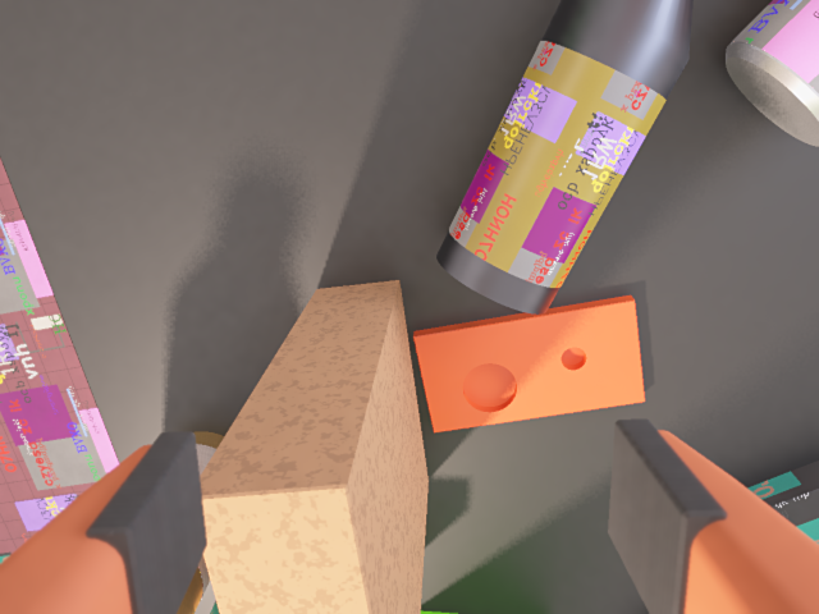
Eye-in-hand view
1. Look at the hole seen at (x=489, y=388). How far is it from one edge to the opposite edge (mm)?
Approximately 31 mm.
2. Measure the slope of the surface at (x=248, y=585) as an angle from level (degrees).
Approximately 0 deg.
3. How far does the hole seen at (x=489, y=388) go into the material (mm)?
Approximately 6 mm.
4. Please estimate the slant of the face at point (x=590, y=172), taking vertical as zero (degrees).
Approximately 70 deg.
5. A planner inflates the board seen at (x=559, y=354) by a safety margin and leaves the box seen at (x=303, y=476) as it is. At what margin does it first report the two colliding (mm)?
Approximately 4 mm.
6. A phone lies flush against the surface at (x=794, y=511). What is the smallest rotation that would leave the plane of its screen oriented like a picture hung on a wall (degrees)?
Approximately 90 deg.
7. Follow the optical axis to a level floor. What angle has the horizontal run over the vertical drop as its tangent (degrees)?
Approximately 20 deg.
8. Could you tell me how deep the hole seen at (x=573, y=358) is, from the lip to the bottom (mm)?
Approximately 7 mm.
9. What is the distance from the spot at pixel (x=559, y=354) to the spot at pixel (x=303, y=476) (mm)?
Approximately 215 mm.
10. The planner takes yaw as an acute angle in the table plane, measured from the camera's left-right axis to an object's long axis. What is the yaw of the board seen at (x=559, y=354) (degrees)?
Approximately 11 deg.
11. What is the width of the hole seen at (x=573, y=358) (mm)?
Approximately 14 mm.
